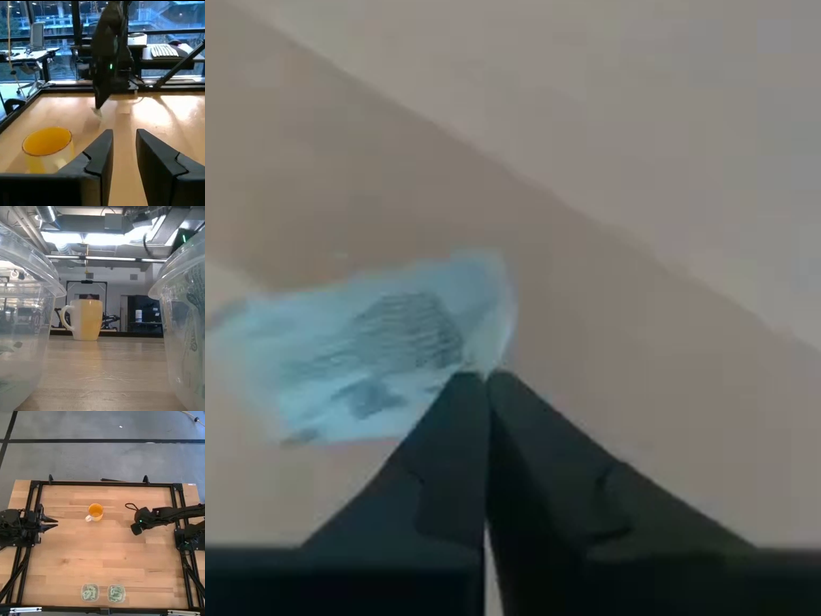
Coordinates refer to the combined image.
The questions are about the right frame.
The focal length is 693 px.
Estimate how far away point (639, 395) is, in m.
0.125
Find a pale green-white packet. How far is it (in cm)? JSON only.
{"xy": [353, 346], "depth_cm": 13.3}
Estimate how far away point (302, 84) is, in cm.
13.3
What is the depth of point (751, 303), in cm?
12.2
